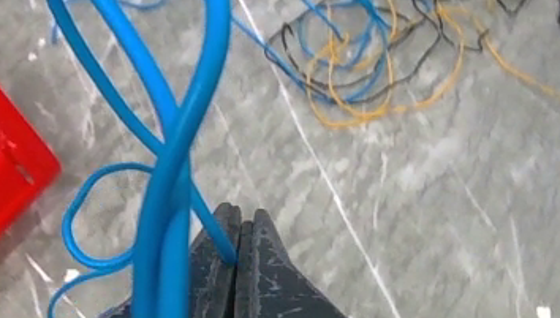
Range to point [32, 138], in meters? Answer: Point [32, 138] sits about 0.294 meters away.
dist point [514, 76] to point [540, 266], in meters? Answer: Just about 0.123 meters.
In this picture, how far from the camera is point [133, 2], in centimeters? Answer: 38.9 centimeters.
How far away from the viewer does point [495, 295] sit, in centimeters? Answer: It's 36.6 centimeters away.
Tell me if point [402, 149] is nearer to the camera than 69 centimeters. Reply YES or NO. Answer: YES
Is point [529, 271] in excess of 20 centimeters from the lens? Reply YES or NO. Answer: YES
